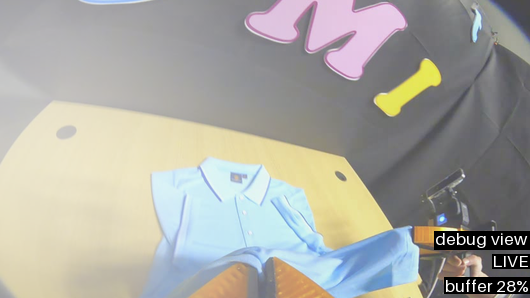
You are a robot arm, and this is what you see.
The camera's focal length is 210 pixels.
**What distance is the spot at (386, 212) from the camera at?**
The camera is 78.0 cm from the spot at (386, 212).

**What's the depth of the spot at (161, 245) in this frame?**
24.3 cm, roughly.

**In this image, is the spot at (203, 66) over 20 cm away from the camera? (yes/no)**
yes

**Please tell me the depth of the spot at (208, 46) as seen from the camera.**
33.7 cm or so.

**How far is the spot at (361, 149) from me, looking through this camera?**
Its depth is about 78.1 cm.

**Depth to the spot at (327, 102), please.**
The depth is 52.7 cm.

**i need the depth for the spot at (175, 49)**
Around 32.2 cm.

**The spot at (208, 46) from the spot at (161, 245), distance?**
Somewhere around 39.9 cm.

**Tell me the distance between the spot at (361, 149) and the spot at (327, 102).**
Somewhere around 37.4 cm.

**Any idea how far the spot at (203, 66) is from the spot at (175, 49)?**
7.5 cm

